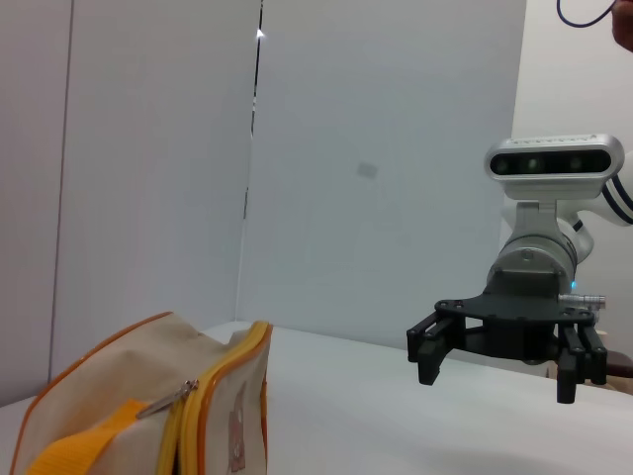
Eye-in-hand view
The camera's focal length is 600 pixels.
the surface at (378, 114) depth value:
85.4 cm
the surface at (115, 119) depth value:
65.7 cm
the surface at (474, 281) depth value:
81.0 cm
the surface at (389, 73) depth value:
84.2 cm
the surface at (116, 125) depth value:
66.0 cm
the surface at (439, 159) depth value:
82.4 cm
